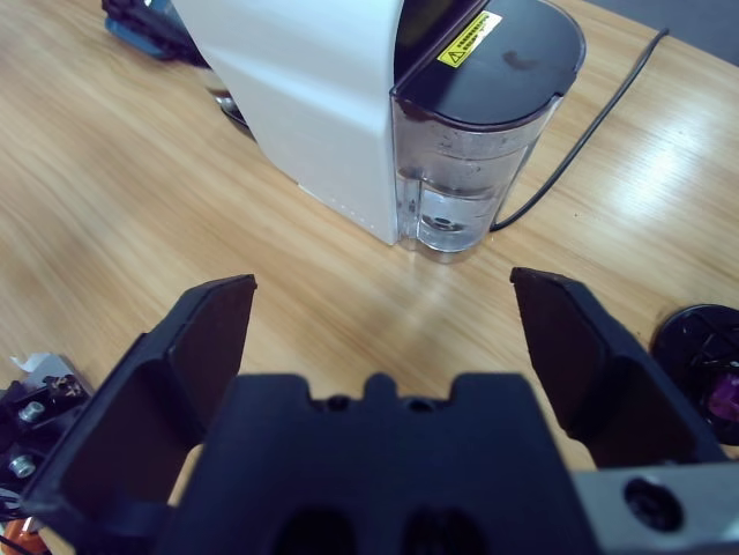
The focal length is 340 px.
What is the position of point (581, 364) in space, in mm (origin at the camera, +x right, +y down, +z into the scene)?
(51, 18, 87)

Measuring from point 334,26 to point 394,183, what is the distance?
0.322 feet

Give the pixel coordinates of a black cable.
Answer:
(589, 128)

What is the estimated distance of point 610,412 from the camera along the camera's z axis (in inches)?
3.26

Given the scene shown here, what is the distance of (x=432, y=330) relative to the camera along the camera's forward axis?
0.30 metres

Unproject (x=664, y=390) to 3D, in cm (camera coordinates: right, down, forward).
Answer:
(5.8, 2.0, 6.9)

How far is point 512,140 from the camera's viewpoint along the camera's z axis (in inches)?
6.77

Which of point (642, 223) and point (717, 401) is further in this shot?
point (642, 223)

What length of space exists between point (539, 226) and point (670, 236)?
0.12 meters

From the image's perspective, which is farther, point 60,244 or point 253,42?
point 60,244

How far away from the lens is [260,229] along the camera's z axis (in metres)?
0.35

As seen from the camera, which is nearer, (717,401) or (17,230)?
(717,401)

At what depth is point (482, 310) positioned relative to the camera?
0.30 metres

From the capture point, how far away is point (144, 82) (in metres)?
0.43

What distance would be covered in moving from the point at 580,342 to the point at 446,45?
0.561 ft

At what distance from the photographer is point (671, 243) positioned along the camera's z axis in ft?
1.02

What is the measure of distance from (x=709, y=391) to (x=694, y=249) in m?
0.14

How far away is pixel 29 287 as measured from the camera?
1.138ft
